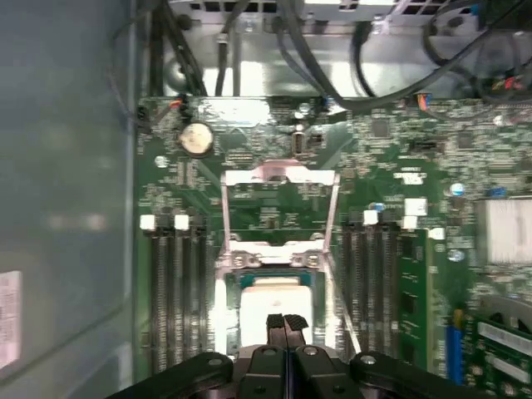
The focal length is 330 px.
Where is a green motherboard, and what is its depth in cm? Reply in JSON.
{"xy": [411, 266], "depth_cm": 19.7}
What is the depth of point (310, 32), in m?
0.239
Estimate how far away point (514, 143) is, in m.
0.224
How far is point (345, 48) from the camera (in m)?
0.238
